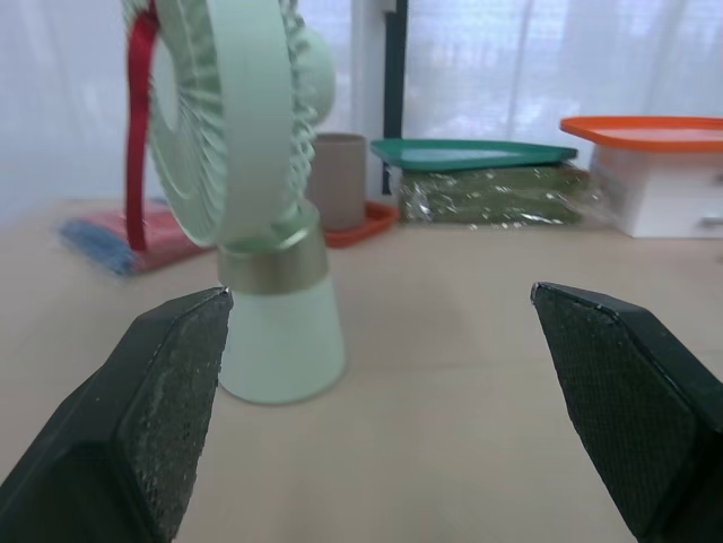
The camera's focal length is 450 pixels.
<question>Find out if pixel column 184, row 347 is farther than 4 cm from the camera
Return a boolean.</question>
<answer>true</answer>
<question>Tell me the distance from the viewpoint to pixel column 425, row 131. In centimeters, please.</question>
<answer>It's roughly 76.3 cm from the lens.</answer>
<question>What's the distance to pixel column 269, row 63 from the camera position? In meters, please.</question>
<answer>0.138 m.</answer>
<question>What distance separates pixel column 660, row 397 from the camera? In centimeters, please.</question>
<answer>Around 6.4 cm.</answer>
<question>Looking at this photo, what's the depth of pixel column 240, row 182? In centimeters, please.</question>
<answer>15.8 cm, roughly.</answer>
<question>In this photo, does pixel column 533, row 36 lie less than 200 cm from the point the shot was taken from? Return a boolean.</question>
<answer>true</answer>
